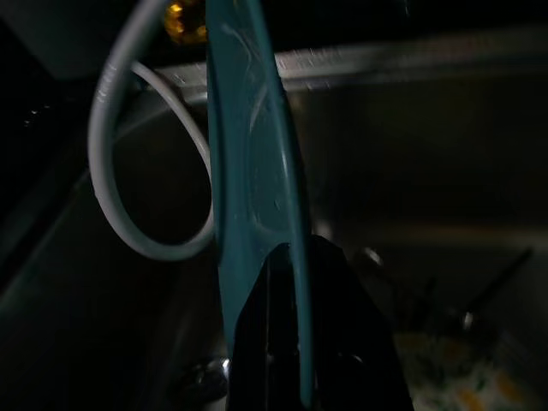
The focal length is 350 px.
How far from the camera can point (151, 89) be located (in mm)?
331

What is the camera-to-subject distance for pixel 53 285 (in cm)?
25.8

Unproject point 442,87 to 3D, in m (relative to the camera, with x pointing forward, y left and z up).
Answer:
(0.264, -0.129, 0.084)

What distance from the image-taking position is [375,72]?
0.27 m

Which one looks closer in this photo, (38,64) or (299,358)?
(299,358)

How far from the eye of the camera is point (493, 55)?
0.803 ft

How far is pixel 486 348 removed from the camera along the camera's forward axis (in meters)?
0.31

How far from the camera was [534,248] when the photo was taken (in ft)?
1.13

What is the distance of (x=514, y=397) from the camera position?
0.28m

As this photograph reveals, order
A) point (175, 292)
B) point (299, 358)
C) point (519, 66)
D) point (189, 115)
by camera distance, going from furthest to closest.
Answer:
point (175, 292) > point (189, 115) > point (519, 66) > point (299, 358)

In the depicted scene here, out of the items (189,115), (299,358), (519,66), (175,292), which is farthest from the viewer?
(175,292)

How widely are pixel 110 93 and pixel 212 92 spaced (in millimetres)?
50

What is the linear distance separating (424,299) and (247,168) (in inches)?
11.26

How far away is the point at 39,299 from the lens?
0.25 metres

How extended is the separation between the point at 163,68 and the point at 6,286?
0.22 metres

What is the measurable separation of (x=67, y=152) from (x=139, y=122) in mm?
66

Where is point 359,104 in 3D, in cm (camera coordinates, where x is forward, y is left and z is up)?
(29.0, -7.1, 7.8)

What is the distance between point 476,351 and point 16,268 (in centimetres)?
38.0

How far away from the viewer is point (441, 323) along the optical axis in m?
0.33

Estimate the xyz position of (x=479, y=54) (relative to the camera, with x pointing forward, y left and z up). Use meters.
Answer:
(0.247, -0.148, 0.103)

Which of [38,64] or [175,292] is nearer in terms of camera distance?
[38,64]

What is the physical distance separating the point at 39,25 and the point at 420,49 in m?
0.31

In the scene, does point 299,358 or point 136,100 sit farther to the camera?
point 136,100
